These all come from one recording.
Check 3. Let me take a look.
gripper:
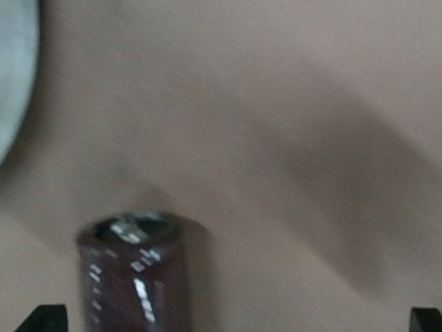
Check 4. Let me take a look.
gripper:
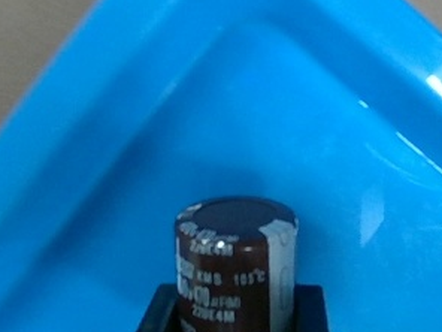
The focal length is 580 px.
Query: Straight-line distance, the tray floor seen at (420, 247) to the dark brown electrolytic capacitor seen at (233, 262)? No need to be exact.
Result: approximately 6 cm
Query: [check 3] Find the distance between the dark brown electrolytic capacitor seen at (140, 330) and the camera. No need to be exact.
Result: approximately 16 cm
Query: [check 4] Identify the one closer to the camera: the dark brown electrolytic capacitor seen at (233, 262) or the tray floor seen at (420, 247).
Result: the dark brown electrolytic capacitor
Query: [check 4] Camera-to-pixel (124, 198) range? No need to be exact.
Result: approximately 16 cm
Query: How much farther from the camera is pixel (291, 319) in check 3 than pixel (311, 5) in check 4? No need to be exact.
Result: 5 cm
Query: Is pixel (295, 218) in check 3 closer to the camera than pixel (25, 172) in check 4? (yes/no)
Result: no
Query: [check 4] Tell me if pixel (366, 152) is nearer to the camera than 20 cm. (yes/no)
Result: yes
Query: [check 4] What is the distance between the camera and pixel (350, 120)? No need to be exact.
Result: approximately 16 cm
